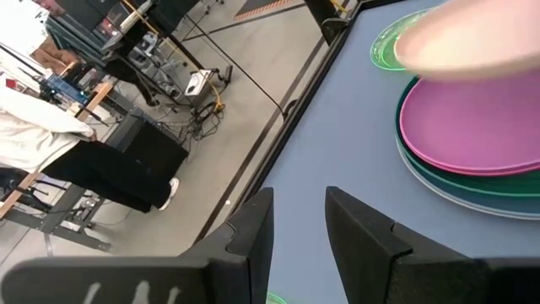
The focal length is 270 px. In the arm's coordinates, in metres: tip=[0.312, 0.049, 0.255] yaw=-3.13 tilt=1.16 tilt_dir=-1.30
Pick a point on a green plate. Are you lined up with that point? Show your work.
Green plate: pixel (520, 185)
Going straight down, the gripper lands: below the image
Gap right in the image ≈ 0.143 m
Gap up in the image ≈ 0.101 m
Image right, in the arm's axes = (cos(yaw), sin(yaw)) = (cos(-3.13), sin(-3.13)) = (-1.000, -0.012)
Image up, in the arm's axes = (-sin(yaw), cos(yaw)) = (0.012, -1.000)
Move = gap right × image right + gap up × image up = 0.143 × (-1.000, -0.012) + 0.101 × (0.012, -1.000) = (-0.142, -0.103) m
Goal = tip + move = (0.312, 0.049) + (-0.142, -0.103) = (0.170, -0.054) m
Length of the move = √((-0.142)² + (-0.103)²) = 0.175 m
Lined up (within 0.02 m)? 0.175 ≥ 0.02, so no
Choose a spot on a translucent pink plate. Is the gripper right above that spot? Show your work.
Translucent pink plate: pixel (469, 121)
Going straight down, the gripper lands: below the image
Gap right in the image ≈ 0.137 m
Gap up in the image ≈ 0.191 m
Image right, in the arm's axes = (cos(yaw), sin(yaw)) = (cos(-3.13), sin(-3.13)) = (-1.000, -0.012)
Image up, in the arm's axes = (-sin(yaw), cos(yaw)) = (0.012, -1.000)
Move = gap right × image right + gap up × image up = 0.137 × (-1.000, -0.012) + 0.191 × (0.012, -1.000) = (-0.135, -0.193) m
Goal = tip + move = (0.312, 0.049) + (-0.135, -0.193) = (0.177, -0.144) m
Length of the move = √((-0.135)² + (-0.193)²) = 0.236 m
Lined up (within 0.02 m)? 0.236 ≥ 0.02, so no
